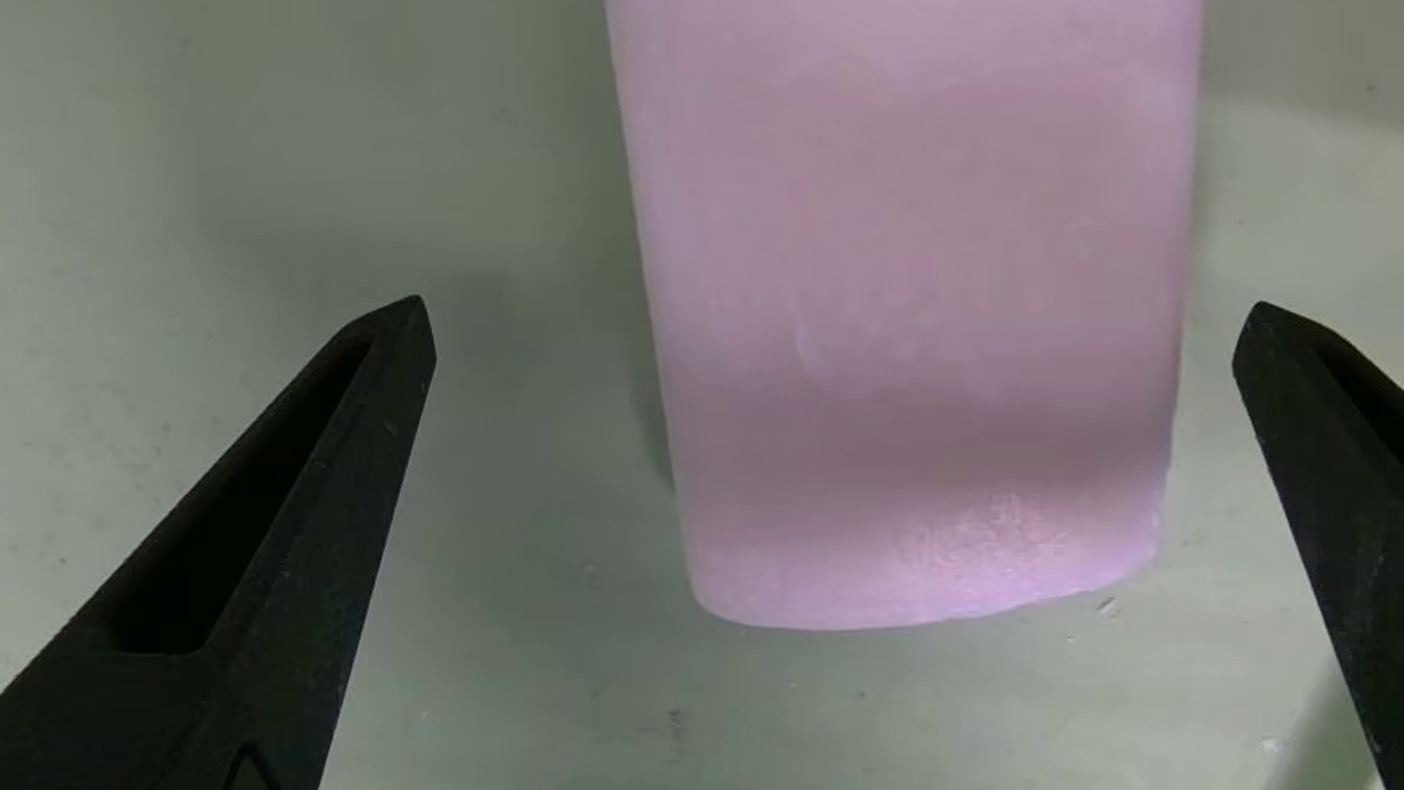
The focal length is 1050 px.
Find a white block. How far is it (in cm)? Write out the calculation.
Position in the image: (900, 232)
Endpoints: (644, 276), (1190, 214)
Size in pixels = √((1190 − 644)² + (276 − 214)²) = 550 px
Actual size ≈ 5.8 cm
Distance = focal length × actual size ÷ size in pixels = 1050 × 5.8 ÷ 550 = 11.1 cm
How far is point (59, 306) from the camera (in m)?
0.141
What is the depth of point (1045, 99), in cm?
10.3
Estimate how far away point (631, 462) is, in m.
0.151
